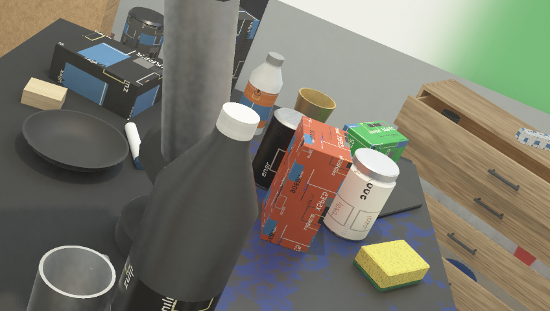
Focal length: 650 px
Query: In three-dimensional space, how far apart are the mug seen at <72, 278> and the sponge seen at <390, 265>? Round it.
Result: About 47 cm
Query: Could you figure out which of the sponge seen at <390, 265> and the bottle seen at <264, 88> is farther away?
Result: The bottle
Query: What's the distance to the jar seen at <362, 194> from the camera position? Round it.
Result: About 96 cm
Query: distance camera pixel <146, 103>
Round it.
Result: About 110 cm
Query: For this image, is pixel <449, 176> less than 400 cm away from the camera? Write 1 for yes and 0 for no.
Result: 1
